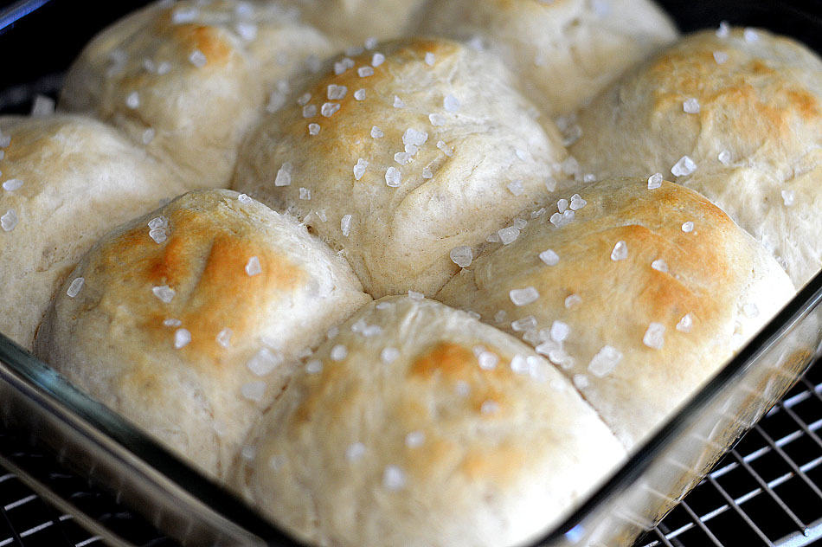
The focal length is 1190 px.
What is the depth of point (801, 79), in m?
0.297
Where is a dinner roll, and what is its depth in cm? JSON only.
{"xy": [629, 296], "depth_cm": 24.9}
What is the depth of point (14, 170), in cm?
28.9
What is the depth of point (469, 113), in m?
0.292
